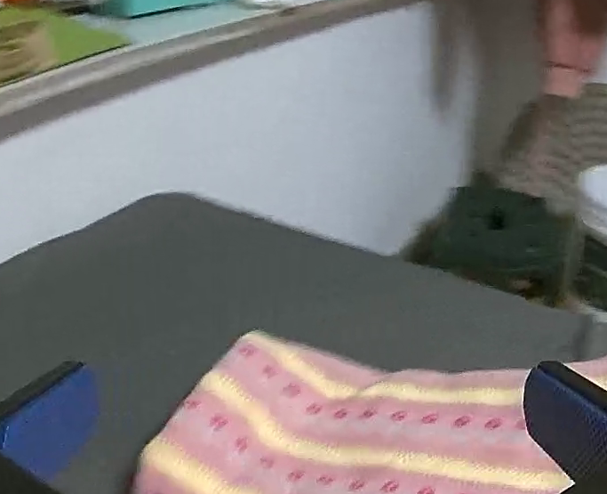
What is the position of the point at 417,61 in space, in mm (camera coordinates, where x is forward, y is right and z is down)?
(1165, 207, -335)

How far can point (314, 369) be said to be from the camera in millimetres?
367

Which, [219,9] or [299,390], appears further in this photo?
[219,9]

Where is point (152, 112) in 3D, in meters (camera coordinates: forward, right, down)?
(0.641, -0.151, -0.132)

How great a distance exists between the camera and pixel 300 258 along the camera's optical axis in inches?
21.44

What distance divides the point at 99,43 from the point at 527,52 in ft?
3.693

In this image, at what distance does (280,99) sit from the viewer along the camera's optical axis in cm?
83.2

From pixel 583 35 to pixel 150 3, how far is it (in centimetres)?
78.2

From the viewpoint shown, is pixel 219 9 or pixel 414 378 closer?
pixel 414 378

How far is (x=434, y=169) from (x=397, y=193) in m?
0.190

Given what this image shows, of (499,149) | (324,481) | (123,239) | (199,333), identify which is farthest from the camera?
(499,149)

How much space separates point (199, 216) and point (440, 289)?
234 mm

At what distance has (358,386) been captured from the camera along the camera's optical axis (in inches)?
14.11

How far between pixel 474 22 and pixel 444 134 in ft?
0.868

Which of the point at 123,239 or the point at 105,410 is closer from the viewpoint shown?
the point at 105,410

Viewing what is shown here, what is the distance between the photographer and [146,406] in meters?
0.392

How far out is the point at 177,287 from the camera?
50.5 centimetres

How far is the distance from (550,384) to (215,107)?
64.6 cm

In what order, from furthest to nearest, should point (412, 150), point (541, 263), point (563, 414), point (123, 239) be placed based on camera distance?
1. point (412, 150)
2. point (541, 263)
3. point (123, 239)
4. point (563, 414)

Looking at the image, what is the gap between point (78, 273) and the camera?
0.519 meters

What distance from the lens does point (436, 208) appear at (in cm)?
145.6

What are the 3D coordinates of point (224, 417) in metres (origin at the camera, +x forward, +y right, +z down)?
(0.313, -0.038, 0.083)

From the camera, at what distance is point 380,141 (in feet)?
3.658
